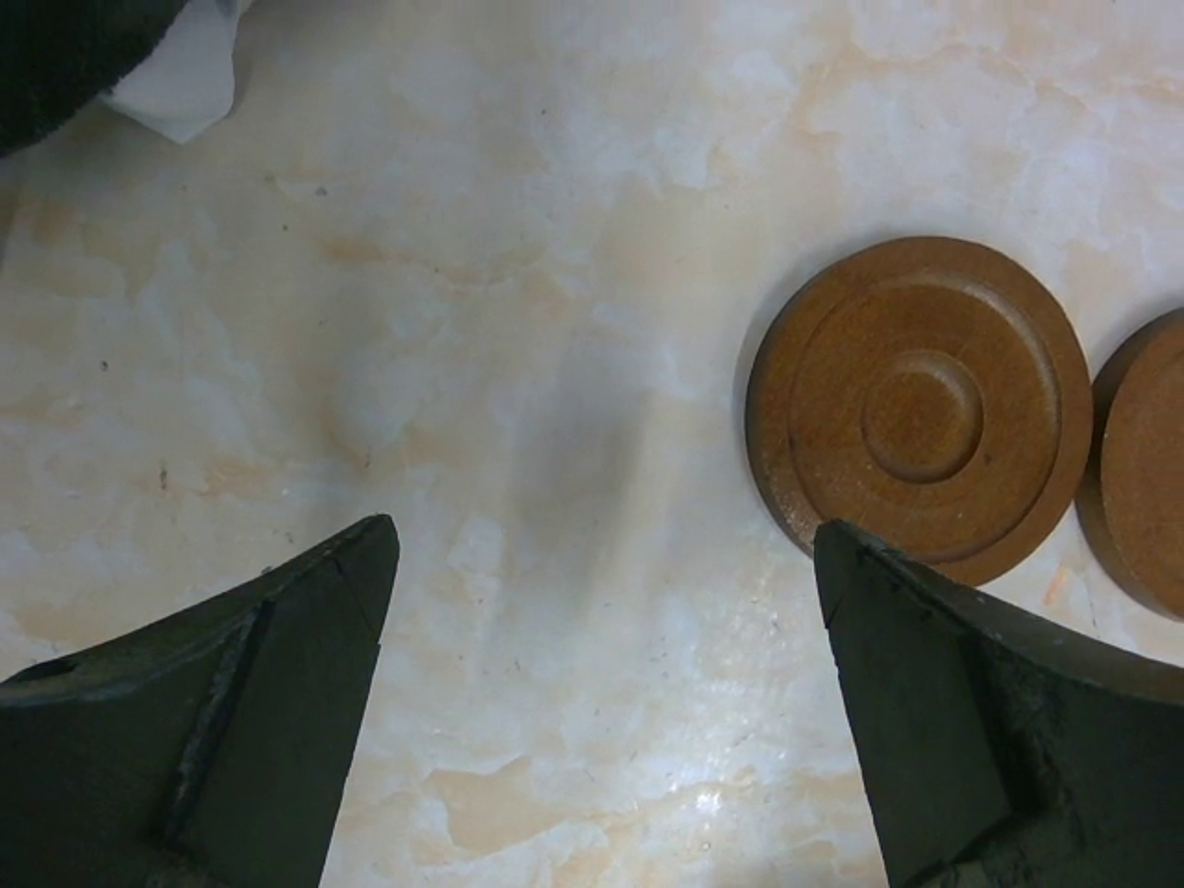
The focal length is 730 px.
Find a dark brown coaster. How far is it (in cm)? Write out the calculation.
Position in the image: (918, 411)
Endpoints: (754, 369), (1088, 437)
Apparent span = √((1088 - 754)² + (437 - 369)²) = 341 px
Actual span ≈ 10.8 cm
Depth = focal length · actual span / apparent span = 730 · 10.8 / 341 = 23.1 cm
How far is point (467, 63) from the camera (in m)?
0.207
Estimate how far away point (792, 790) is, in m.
0.227
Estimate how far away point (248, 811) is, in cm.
9.0
